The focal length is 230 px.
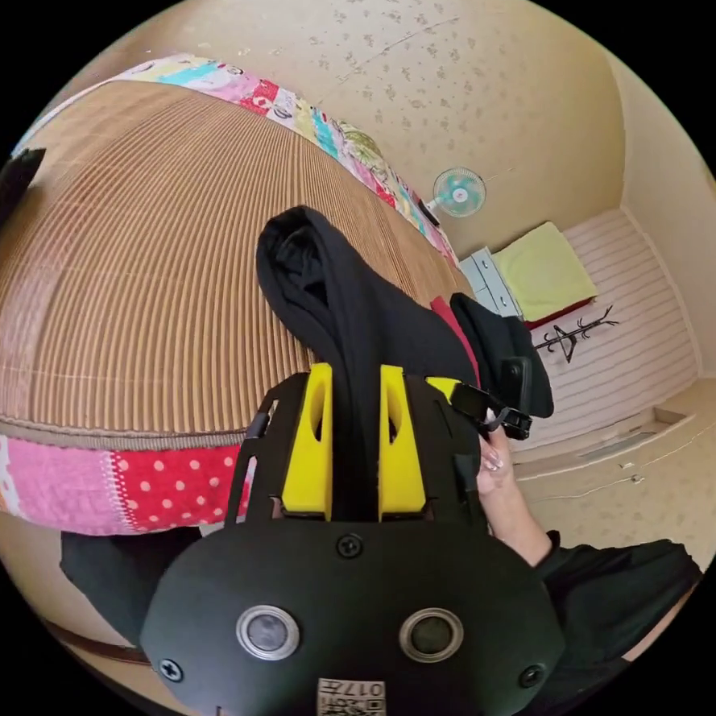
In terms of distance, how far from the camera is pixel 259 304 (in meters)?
0.278

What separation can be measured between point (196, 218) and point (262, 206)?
0.139 metres

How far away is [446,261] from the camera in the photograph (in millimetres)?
1345

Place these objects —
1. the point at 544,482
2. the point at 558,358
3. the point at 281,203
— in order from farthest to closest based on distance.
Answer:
the point at 558,358 → the point at 544,482 → the point at 281,203

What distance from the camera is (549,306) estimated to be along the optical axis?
2063mm

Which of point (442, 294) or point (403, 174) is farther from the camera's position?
point (403, 174)

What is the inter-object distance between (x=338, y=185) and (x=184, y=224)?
580 mm

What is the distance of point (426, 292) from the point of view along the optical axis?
2.631 feet

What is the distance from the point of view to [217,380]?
0.676 ft

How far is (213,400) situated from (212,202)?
31.0cm

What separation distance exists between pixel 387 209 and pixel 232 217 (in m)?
0.836

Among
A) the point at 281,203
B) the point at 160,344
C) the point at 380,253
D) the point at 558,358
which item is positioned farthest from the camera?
the point at 558,358

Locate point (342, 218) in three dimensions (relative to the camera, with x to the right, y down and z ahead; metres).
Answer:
(-0.041, -0.374, 0.547)

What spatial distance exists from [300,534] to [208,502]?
20.5 centimetres

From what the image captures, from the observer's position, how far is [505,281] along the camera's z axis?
7.537 ft

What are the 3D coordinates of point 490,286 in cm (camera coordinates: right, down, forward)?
(158.0, -87.4, 237.2)

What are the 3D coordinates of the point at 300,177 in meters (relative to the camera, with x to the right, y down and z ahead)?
(-0.150, -0.475, 0.480)

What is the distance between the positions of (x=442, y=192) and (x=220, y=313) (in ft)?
6.570

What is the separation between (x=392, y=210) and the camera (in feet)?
3.144

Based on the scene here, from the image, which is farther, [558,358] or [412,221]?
[558,358]

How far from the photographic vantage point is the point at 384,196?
3.207ft

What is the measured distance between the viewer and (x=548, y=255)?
2009 millimetres
